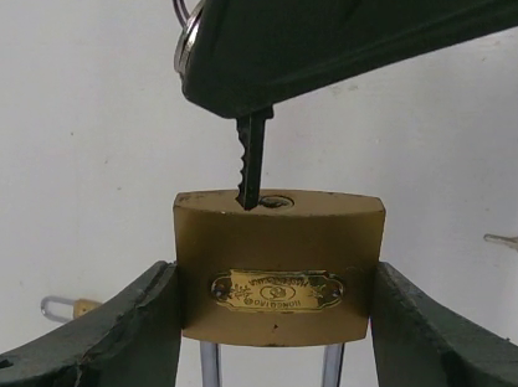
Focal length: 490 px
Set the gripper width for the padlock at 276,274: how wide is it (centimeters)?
Roughly 5.5 cm
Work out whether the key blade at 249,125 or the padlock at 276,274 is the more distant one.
The padlock
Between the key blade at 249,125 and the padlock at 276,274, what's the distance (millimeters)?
Roughly 45 mm
